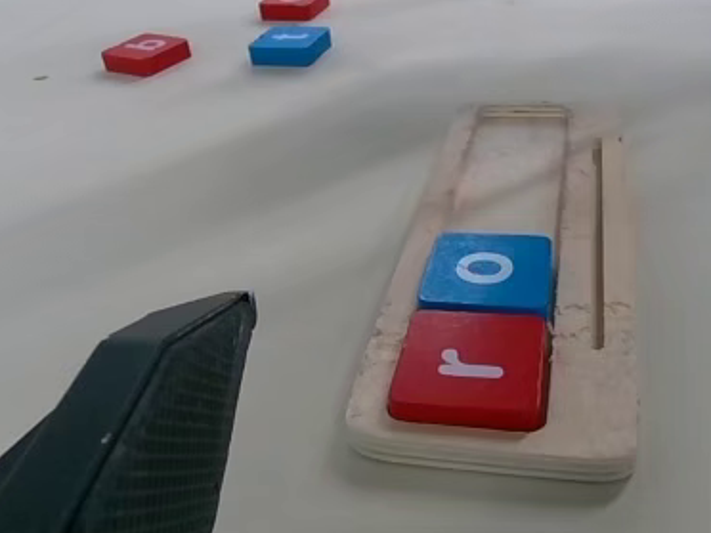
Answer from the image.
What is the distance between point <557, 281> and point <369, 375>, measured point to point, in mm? 54 millimeters
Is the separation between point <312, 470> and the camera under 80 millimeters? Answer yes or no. no
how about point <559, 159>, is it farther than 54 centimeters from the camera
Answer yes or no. no
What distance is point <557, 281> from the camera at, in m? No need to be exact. 0.18 meters
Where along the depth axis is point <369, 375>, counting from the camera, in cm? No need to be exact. 16 centimeters
